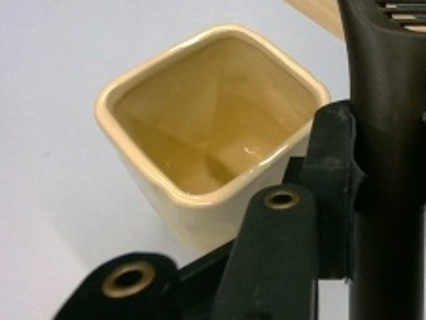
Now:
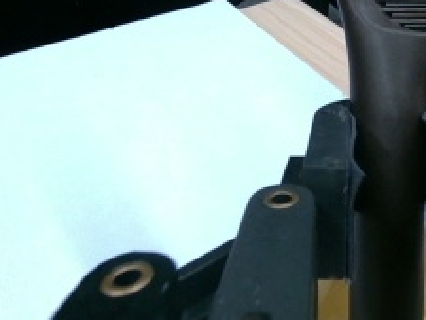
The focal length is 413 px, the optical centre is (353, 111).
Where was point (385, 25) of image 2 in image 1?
moved
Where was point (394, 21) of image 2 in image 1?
moved
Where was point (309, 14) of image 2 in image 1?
out of view
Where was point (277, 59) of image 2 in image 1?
out of view
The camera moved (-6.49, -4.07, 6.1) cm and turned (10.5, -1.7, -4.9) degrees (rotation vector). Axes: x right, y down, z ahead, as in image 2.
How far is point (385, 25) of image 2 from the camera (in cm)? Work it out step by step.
Match in image 1: it moved, so can't triangulate
Depth ≈ 8.6 cm
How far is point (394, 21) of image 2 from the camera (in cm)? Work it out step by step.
Match in image 1: it moved, so can't triangulate
Depth ≈ 8.6 cm
